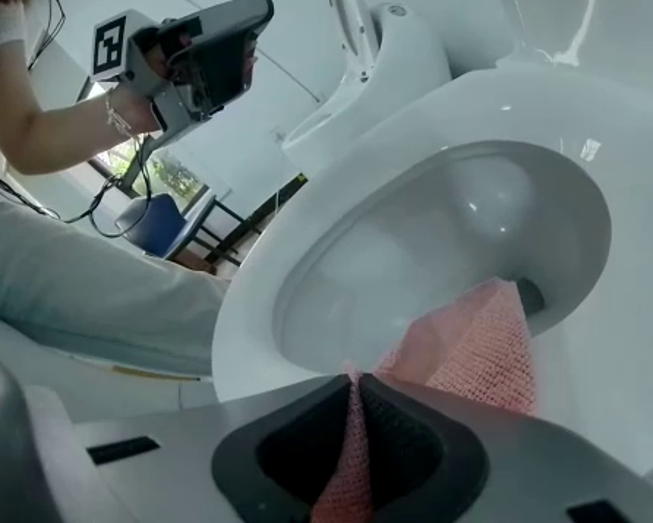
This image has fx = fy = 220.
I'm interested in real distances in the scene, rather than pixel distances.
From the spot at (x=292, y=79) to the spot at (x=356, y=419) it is 62 inches.
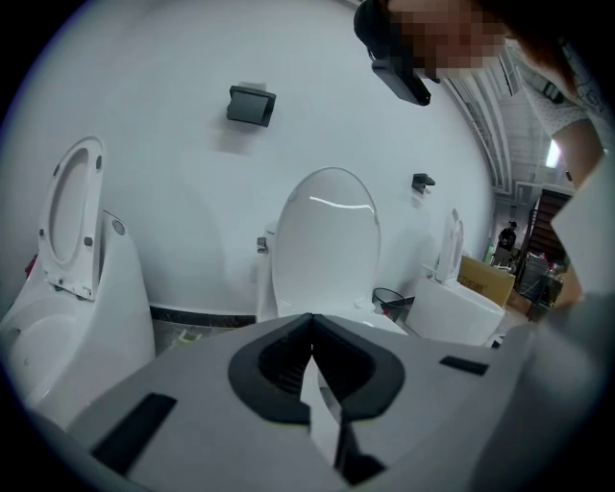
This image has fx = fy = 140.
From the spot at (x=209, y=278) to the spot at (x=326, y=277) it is 21 inches.
